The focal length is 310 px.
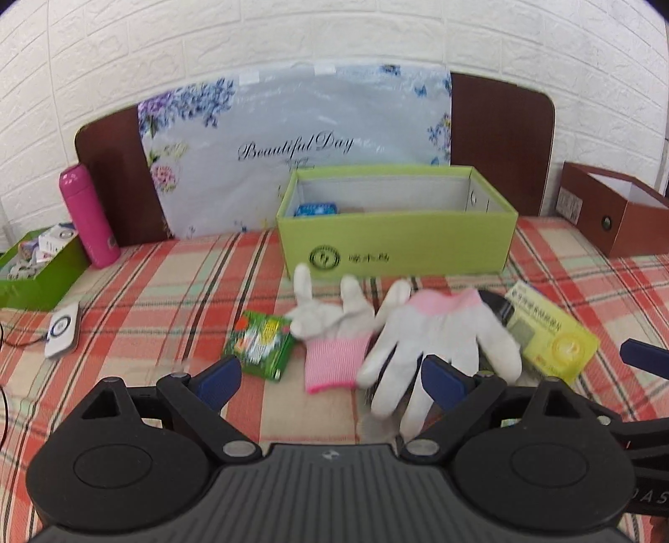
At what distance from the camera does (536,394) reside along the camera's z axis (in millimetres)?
75

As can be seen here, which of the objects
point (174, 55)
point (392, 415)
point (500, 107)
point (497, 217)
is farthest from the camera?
point (500, 107)

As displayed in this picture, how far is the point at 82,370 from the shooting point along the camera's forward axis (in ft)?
0.905

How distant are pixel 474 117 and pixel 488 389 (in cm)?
46.8

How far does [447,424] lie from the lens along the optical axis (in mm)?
68

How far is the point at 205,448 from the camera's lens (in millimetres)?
61

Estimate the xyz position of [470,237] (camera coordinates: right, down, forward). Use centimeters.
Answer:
(16.1, -5.2, 33.1)

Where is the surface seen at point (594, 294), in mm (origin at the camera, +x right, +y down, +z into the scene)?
(373, 17, 320)

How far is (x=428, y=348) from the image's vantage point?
0.235m

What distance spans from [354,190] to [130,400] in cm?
43.7

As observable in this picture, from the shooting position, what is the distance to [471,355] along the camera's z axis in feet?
0.744

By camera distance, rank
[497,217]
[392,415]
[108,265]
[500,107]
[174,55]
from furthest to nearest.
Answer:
[108,265] > [500,107] > [174,55] > [497,217] > [392,415]

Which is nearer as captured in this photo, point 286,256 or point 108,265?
point 286,256

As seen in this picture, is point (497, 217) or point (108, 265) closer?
point (497, 217)

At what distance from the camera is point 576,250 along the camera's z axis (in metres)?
0.390

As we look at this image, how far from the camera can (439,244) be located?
34.1cm

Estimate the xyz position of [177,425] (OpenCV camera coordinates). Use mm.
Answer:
(-42, 40, 73)

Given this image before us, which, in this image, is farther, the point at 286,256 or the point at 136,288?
the point at 136,288

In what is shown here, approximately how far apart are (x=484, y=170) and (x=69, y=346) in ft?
2.216

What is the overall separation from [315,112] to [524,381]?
426 mm

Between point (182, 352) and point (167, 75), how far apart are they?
0.418 meters

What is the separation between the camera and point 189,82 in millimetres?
371

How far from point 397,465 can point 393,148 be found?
0.457 m
